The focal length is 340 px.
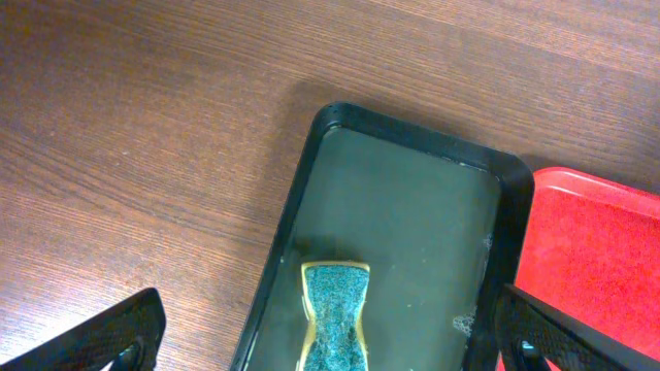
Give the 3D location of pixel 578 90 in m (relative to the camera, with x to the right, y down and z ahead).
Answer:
(0.251, -0.098, 0.336)

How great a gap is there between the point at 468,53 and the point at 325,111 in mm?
173

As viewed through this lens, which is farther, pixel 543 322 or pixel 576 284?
pixel 576 284

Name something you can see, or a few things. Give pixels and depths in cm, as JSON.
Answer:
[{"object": "dark green tray", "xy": [414, 206], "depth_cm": 30.3}]

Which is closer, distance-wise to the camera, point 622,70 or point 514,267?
point 514,267

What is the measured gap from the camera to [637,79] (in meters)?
0.341

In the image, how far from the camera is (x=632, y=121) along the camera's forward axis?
1.088ft

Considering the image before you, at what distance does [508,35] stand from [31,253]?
498mm

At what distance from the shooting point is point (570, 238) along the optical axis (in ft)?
0.996

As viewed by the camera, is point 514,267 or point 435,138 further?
point 435,138

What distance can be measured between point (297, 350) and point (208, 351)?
0.243 ft

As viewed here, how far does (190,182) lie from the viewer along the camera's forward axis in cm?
30.4

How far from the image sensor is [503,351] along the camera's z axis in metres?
0.090

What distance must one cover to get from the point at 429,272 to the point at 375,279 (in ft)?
0.156

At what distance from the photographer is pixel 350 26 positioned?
1.122 feet

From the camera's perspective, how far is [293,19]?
0.342 metres

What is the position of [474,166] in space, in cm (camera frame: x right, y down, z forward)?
(13.3, -1.8, 30.9)

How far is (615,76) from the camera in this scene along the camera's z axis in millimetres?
341
